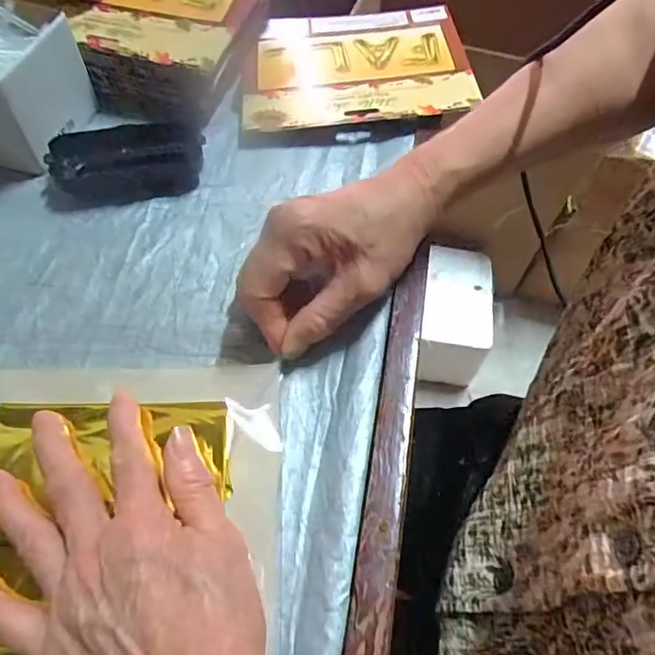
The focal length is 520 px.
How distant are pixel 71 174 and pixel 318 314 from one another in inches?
9.40

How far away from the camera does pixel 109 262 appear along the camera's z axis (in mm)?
366

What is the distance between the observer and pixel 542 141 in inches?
12.83

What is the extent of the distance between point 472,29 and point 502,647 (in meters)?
1.394

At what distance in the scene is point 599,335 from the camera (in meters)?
0.247

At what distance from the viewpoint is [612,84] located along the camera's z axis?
1.056ft

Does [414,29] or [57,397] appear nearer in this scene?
[57,397]

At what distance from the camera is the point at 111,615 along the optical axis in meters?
0.223

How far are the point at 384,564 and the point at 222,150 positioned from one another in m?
0.328

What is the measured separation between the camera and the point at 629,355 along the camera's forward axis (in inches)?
9.01

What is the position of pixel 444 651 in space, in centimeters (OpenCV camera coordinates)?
(6.2, 17.3, 28.0)

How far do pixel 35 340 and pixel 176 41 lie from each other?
260mm

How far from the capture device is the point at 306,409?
314mm

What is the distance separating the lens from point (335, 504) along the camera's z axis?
0.917ft

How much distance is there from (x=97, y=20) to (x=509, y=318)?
1028 mm

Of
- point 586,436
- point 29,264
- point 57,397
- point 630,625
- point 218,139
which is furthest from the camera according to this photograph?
point 218,139

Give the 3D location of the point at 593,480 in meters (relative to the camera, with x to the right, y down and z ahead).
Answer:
(0.111, 0.064, 0.218)

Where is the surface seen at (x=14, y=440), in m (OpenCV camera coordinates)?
(-0.176, 0.063, 0.294)

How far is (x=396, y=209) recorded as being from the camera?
11.72 inches

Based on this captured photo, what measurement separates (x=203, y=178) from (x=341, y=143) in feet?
0.387

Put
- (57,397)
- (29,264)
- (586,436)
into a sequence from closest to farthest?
(586,436)
(57,397)
(29,264)

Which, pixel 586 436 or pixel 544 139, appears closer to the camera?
pixel 586 436
